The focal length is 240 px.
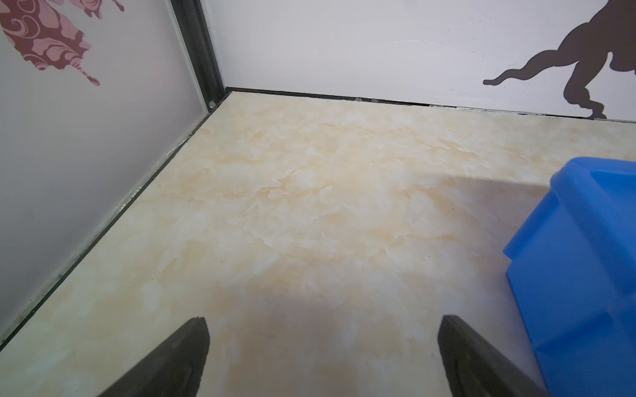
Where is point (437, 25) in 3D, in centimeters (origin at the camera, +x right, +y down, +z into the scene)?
(17.2, -23.3, 34.8)

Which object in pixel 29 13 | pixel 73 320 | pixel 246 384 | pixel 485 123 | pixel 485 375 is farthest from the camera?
pixel 485 123

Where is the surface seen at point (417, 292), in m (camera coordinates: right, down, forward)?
(0.077, 0.068, 0.190)

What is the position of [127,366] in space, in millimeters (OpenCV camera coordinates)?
(-123, 101, 159)

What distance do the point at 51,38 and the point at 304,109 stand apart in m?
0.27

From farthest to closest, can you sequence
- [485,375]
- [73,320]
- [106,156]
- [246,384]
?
[106,156], [73,320], [246,384], [485,375]

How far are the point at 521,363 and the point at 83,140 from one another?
423 millimetres

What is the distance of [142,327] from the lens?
17.4 cm

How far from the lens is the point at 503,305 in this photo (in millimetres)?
183

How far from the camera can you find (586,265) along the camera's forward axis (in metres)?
0.12

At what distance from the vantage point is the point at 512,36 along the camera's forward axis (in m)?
0.34

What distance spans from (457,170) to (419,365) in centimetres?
20.5

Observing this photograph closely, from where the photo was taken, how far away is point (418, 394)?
150mm

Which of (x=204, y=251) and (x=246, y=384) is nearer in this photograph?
(x=246, y=384)

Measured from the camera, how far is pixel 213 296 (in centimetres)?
18.8

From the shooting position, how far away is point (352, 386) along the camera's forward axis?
152 millimetres

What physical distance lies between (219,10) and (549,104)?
0.54 meters

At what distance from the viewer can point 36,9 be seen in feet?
0.69

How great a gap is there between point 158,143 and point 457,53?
45.6 centimetres

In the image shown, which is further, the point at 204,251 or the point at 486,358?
the point at 204,251

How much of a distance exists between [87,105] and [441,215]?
1.249 feet

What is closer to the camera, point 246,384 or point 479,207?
point 246,384

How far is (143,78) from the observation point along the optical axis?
0.32 meters
